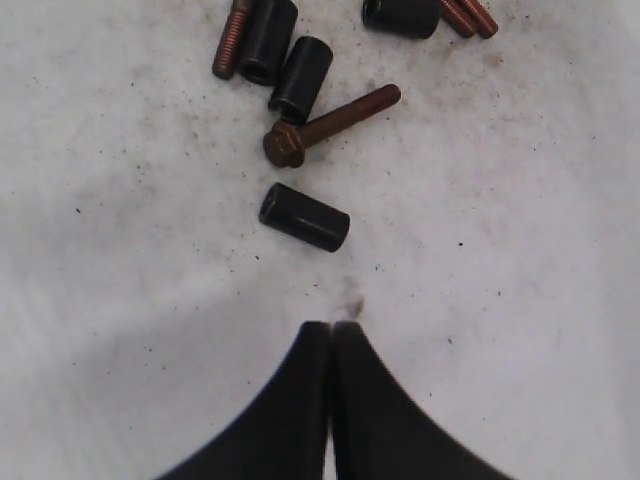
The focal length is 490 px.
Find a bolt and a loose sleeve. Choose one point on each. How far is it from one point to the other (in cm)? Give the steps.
Bolt: pixel (331, 125), depth: about 21.2 cm
Loose sleeve: pixel (304, 217), depth: about 19.4 cm
Difference across the image: about 4.1 cm
Depth difference = 21.2 - 19.4 = 1.8 cm
Distance = sqrt(difference across the image^2 + depth difference^2) = sqrt(4.1^2 + 1.8^2) = 4.5 cm
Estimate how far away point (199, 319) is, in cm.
18.5
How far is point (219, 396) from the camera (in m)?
0.18
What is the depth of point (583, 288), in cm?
26.6
